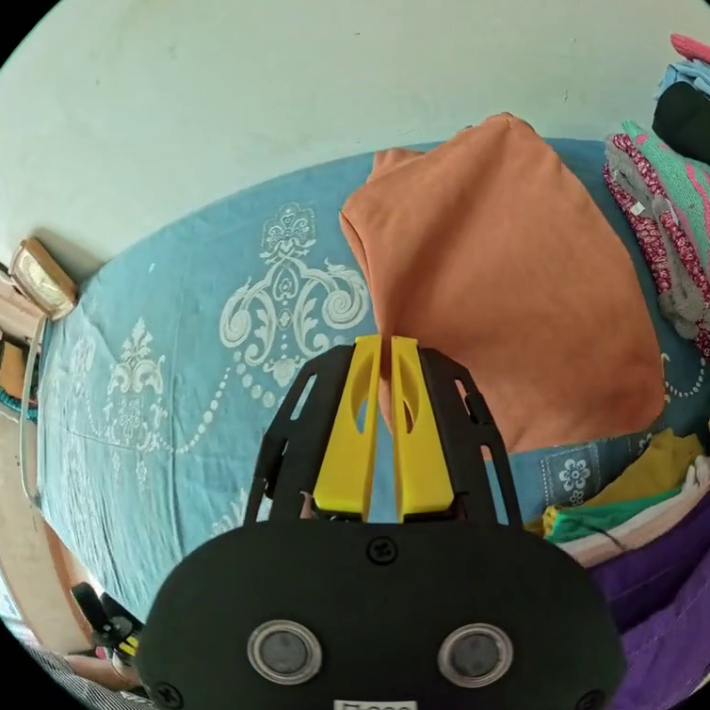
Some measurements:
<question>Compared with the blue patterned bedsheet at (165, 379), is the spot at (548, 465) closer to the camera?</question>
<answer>yes</answer>
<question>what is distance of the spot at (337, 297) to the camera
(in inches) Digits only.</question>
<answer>16.4</answer>
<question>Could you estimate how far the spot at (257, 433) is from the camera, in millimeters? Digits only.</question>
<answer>383</answer>
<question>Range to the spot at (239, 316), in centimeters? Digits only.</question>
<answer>46.5</answer>
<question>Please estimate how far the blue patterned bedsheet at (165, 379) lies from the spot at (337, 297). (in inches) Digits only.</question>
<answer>16.2</answer>
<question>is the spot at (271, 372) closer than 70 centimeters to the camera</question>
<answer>yes</answer>
